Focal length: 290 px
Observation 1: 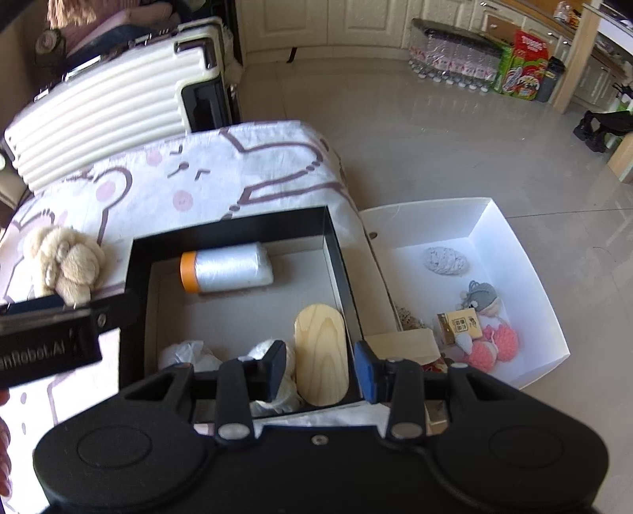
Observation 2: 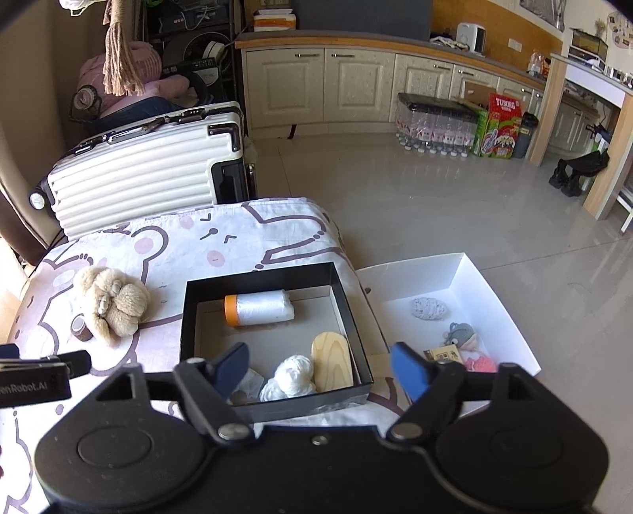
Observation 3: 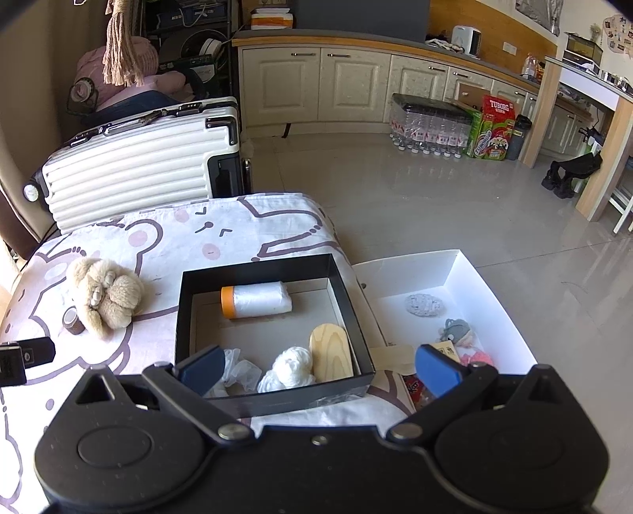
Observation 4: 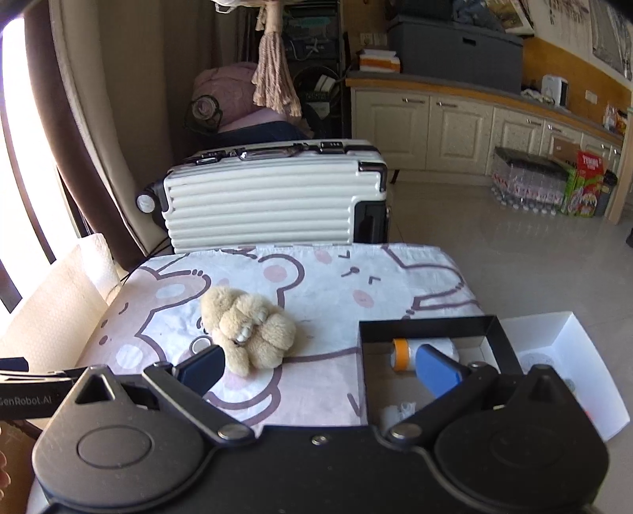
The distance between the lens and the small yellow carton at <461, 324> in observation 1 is 43 centimeters.
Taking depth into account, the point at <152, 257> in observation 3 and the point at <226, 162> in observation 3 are 24 centimeters apart.
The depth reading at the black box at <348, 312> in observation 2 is 34 centimeters.
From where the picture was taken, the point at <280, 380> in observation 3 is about 28 centimeters away.
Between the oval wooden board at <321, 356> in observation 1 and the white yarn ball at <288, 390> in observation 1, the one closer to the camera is the white yarn ball.
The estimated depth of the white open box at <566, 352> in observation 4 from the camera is 49 centimeters.
